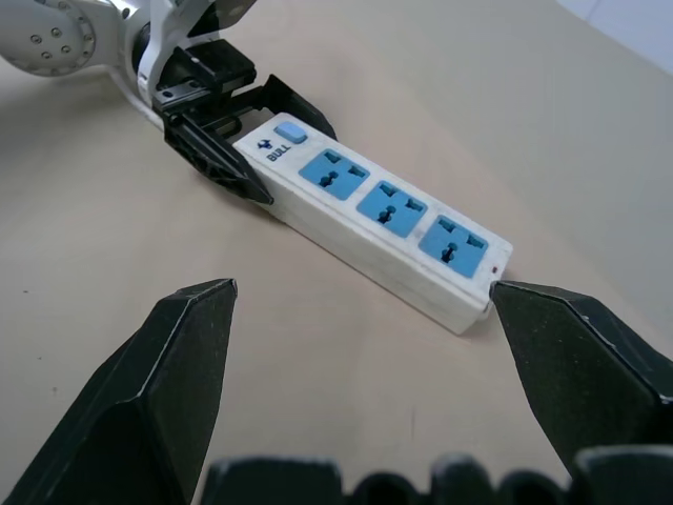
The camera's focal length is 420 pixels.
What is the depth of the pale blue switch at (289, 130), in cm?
27.1
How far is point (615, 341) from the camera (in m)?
0.065
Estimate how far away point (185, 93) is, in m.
0.237
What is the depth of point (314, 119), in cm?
28.0
